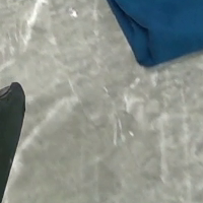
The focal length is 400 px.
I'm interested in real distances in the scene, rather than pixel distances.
Going straight from point column 115, row 145 to point column 137, row 86 covers 76mm.
The Euclidean distance from point column 6, row 97 to point column 7, row 94 measures 2mm.
Checking point column 52, row 159 against point column 7, row 94, the one with less depth is point column 7, row 94.
The depth of point column 6, row 97 is 138mm.
